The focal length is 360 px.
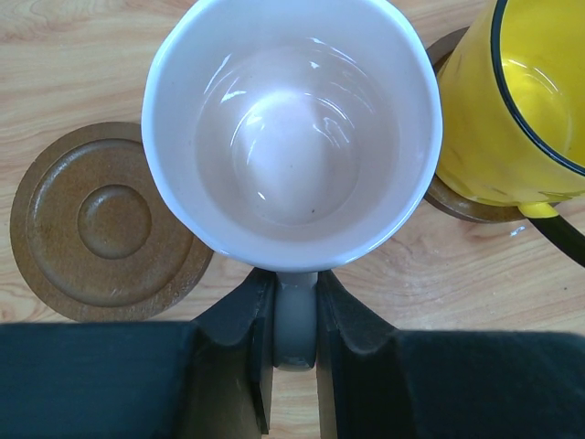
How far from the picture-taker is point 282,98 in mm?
134

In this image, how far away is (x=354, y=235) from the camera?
0.11 m

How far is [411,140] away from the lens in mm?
113

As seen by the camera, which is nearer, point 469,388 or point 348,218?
point 469,388

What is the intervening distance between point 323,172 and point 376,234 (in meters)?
0.04

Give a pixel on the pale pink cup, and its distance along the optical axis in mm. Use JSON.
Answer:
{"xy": [292, 137], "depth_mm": 136}

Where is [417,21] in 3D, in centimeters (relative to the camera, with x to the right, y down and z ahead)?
(6.9, -11.7, 20.5)

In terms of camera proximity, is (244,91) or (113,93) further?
(113,93)

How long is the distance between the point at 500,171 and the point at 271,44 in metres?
0.10

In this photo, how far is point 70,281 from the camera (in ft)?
0.62

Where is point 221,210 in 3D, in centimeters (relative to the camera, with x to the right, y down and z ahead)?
(-2.6, -0.4, 12.3)

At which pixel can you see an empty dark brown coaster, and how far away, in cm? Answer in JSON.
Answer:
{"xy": [100, 219], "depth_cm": 19.4}

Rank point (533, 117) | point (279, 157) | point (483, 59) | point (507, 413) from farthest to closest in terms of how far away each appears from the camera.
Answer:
point (533, 117)
point (279, 157)
point (483, 59)
point (507, 413)

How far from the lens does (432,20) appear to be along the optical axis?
20.5cm

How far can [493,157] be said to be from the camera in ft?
0.43

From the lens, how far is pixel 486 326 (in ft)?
0.64

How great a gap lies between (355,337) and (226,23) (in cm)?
9.7

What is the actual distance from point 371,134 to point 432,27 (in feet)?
0.40

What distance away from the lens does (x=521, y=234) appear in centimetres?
19.7
